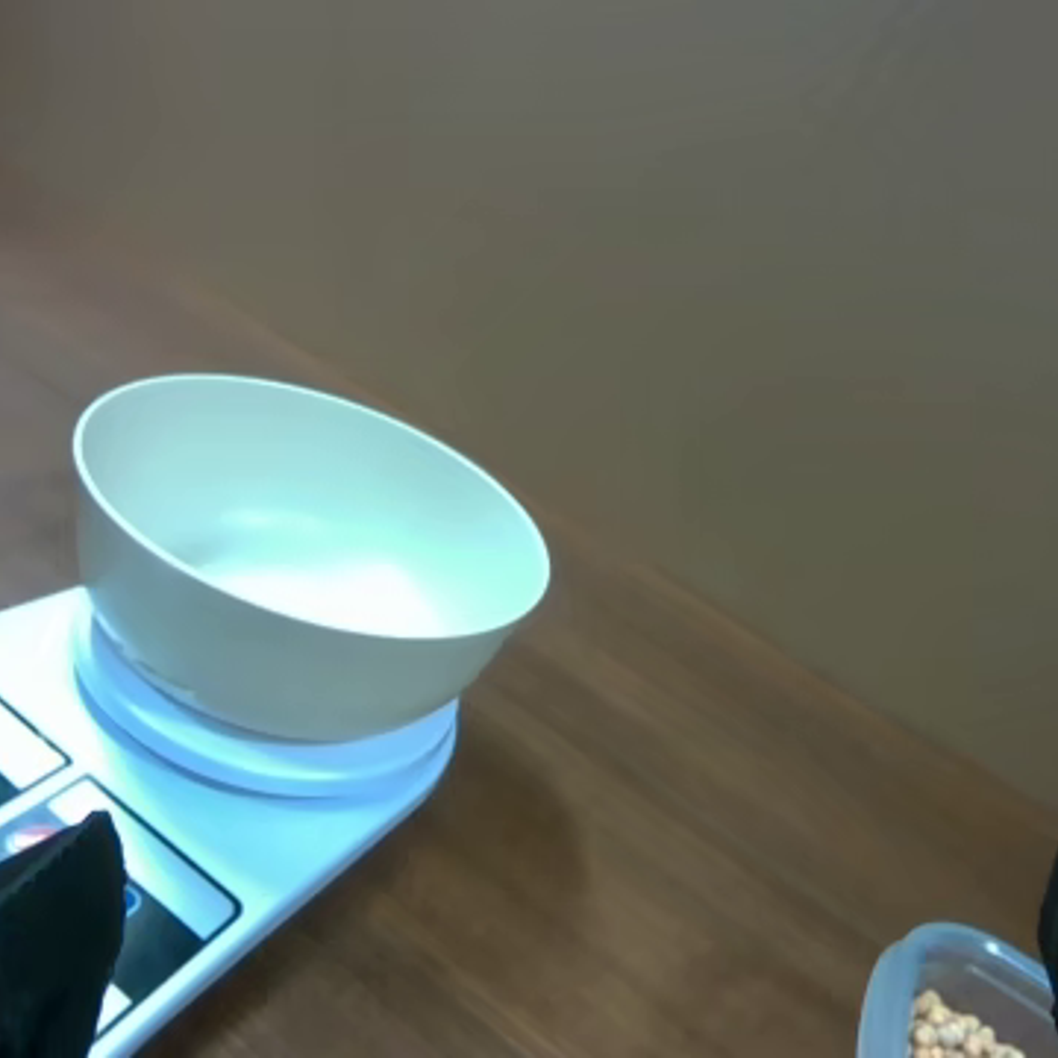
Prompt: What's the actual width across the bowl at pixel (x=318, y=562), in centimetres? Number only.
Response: 13.1

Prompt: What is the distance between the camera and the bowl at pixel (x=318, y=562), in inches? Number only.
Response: 15.7

